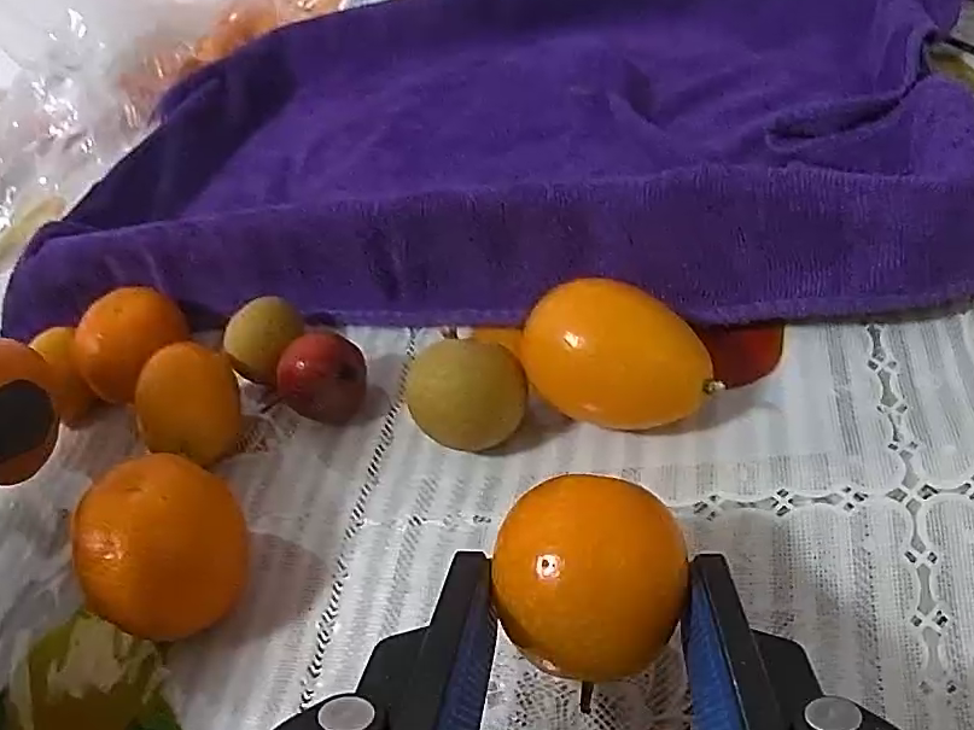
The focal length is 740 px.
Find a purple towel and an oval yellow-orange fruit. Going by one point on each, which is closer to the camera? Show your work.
Purple towel: at (739, 139), depth ≈ 22.9 cm
Oval yellow-orange fruit: at (605, 351), depth ≈ 15.5 cm
Comparison: 15.5 < 22.9
Closer: oval yellow-orange fruit
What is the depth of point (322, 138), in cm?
31.1
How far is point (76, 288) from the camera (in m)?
0.240
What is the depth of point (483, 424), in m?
0.162
